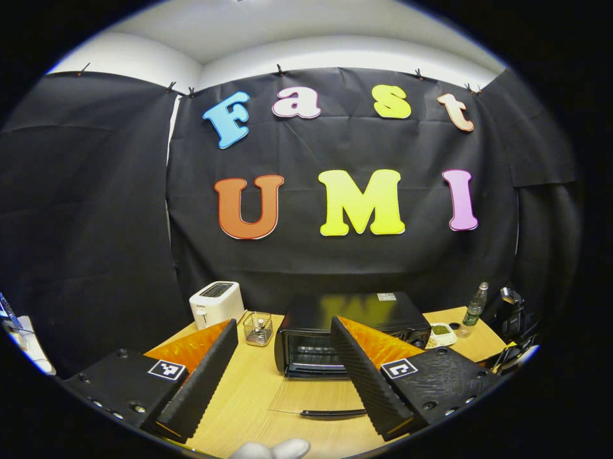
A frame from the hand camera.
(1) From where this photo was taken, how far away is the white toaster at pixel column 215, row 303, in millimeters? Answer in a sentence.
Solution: The z-distance from the camera to the white toaster at pixel column 215, row 303 is 508 mm.
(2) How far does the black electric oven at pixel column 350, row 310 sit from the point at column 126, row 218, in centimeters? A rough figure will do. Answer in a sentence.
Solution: In the real scene, the point at column 126, row 218 and the black electric oven at pixel column 350, row 310 are separated by 87 cm, point to point.
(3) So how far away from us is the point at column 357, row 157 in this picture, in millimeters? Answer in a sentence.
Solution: The point at column 357, row 157 has a depth from the camera of 776 mm.
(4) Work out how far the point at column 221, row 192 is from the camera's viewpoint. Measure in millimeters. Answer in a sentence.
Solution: The point at column 221, row 192 is at a depth of 809 mm.
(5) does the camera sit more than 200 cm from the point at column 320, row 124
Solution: no
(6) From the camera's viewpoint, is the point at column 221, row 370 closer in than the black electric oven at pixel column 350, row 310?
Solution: yes
